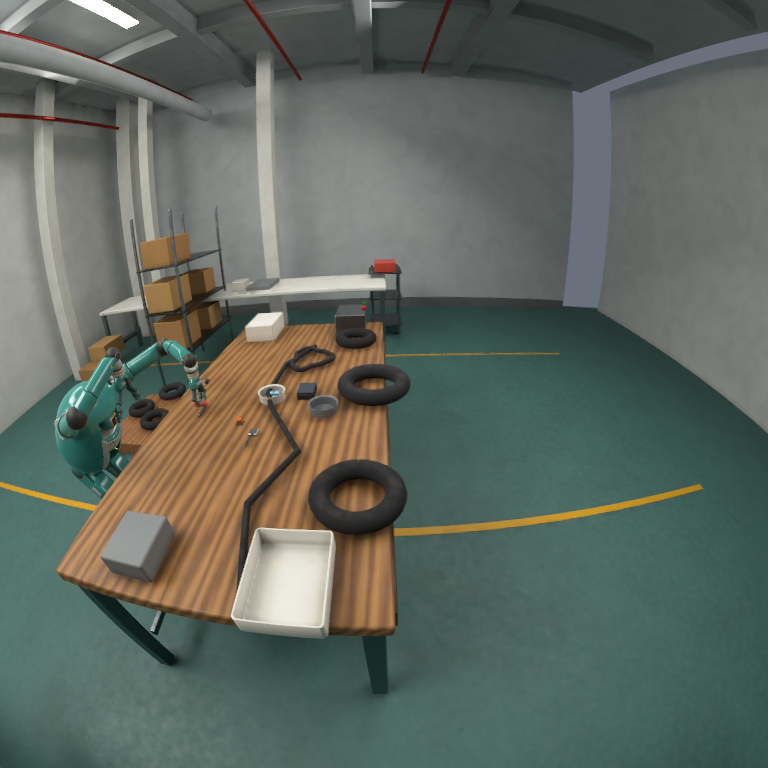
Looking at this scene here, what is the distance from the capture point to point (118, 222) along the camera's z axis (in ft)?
16.92

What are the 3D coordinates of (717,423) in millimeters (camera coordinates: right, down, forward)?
(3686, 437, 2826)

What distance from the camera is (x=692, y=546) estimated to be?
1.65 m

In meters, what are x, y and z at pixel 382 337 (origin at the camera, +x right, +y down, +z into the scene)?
(-0.011, -0.336, 2.627)

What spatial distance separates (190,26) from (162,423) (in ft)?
14.10

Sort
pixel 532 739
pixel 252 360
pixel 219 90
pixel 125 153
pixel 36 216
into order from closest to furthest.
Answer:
pixel 532 739 → pixel 252 360 → pixel 36 216 → pixel 125 153 → pixel 219 90

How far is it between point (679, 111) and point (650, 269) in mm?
2724

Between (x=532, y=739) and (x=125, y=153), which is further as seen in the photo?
(x=125, y=153)

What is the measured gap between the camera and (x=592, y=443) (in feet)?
9.06

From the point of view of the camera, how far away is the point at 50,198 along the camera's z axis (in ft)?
9.66

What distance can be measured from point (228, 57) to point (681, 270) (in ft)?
23.58

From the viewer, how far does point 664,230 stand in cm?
417.8

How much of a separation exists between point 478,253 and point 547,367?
9.383 ft

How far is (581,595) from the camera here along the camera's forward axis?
155.6 cm

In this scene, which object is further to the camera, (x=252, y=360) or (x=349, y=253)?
(x=349, y=253)

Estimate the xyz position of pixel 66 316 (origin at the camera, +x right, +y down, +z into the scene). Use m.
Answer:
(-4.407, -0.937, 3.656)

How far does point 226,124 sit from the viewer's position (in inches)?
189.07

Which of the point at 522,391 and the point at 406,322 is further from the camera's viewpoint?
the point at 406,322

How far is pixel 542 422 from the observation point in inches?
121.55

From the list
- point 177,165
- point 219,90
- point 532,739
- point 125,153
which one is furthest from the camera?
point 177,165

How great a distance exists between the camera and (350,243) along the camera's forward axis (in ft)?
19.46

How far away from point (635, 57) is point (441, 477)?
6120 millimetres

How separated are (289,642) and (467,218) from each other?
625.3 centimetres
